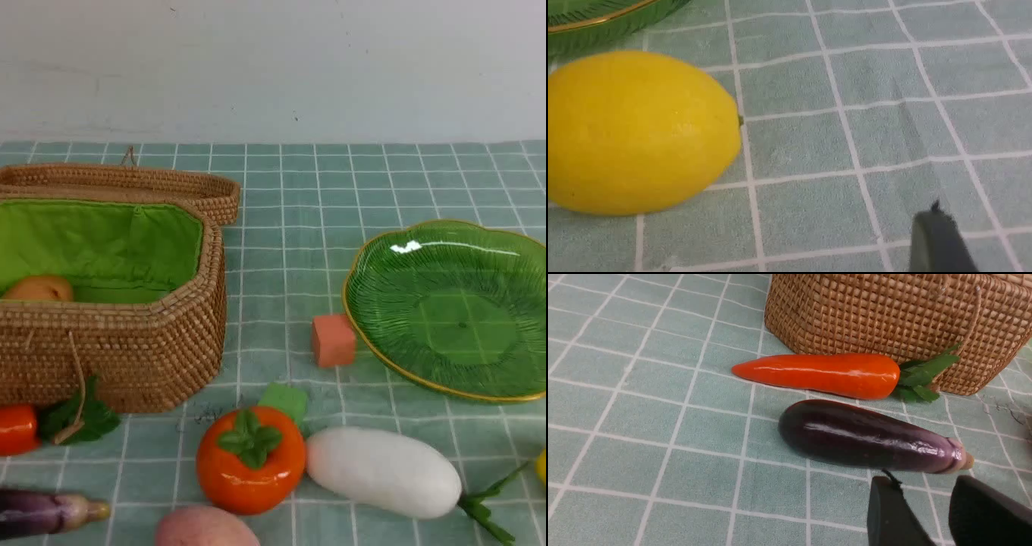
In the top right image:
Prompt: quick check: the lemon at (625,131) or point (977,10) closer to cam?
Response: the lemon at (625,131)

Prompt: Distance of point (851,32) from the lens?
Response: about 14.0 in

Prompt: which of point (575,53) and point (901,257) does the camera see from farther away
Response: point (575,53)

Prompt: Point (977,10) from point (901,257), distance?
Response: about 6.9 in

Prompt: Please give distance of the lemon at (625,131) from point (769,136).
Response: about 3.4 in

